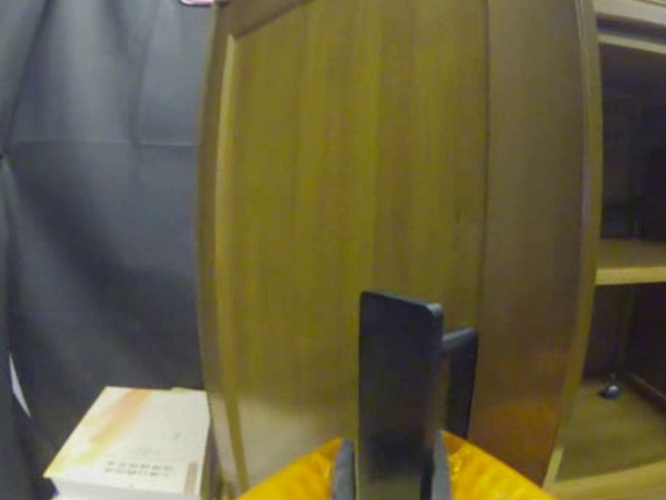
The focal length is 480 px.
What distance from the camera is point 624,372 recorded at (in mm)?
725

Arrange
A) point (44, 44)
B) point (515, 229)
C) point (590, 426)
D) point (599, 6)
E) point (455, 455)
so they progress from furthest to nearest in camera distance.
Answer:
point (44, 44) > point (590, 426) > point (599, 6) > point (515, 229) > point (455, 455)

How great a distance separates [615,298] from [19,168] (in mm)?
1201

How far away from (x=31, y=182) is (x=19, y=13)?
0.432m

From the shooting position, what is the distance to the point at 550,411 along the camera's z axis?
138 millimetres

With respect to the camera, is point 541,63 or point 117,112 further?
point 117,112

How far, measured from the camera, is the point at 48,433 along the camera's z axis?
85.7 centimetres

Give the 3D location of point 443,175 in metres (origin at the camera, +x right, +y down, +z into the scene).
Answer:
(0.043, -0.032, 0.174)

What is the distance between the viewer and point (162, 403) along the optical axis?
64.1cm

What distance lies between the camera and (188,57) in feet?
3.022

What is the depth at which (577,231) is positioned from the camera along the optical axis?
128mm

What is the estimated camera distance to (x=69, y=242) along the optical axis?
33.79 inches

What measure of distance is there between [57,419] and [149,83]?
872 mm

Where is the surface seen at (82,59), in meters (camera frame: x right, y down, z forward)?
(-0.567, -0.456, 0.842)

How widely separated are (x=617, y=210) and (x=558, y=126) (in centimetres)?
69.1

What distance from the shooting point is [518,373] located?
0.149m

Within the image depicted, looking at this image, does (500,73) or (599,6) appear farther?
(599,6)

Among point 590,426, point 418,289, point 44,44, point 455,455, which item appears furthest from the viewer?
point 44,44

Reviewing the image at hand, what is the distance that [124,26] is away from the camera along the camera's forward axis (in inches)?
34.30

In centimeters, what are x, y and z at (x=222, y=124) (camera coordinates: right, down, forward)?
(-8.8, -10.9, 34.5)

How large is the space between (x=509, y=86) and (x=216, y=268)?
280 millimetres

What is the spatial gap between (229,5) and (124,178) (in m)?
0.656

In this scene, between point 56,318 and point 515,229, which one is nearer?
point 515,229
